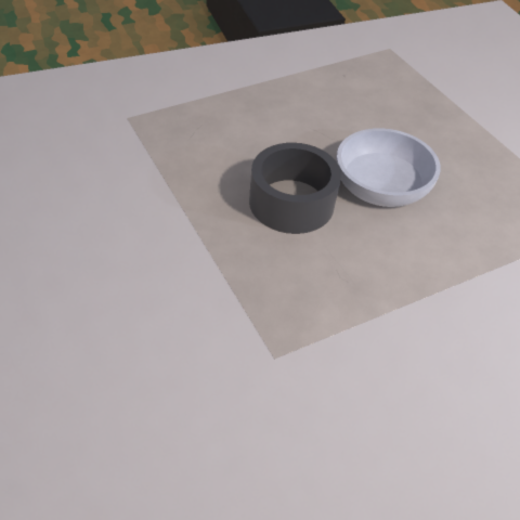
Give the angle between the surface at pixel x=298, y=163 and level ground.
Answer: 90°
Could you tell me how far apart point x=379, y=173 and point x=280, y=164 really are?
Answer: 4.9 inches
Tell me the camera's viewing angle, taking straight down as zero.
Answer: 41°
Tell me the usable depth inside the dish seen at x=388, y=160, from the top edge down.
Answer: 1.0 inches
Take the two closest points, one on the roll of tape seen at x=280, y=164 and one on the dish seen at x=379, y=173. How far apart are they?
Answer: 0.4 inches
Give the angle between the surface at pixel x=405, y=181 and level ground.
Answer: 0°
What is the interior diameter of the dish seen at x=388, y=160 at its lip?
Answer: 4.2 inches
